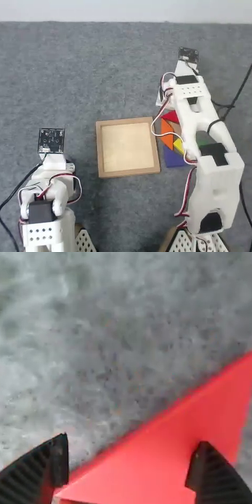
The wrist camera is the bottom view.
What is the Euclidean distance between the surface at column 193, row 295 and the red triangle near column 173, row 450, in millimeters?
Roughly 57 millimeters in a straight line.
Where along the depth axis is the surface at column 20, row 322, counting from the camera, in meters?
I'd say 0.126 meters.
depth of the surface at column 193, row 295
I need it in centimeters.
It's roughly 12.5 centimeters from the lens.
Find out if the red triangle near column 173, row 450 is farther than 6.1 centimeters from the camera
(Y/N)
Y
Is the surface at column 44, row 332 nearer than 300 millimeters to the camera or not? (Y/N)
Y
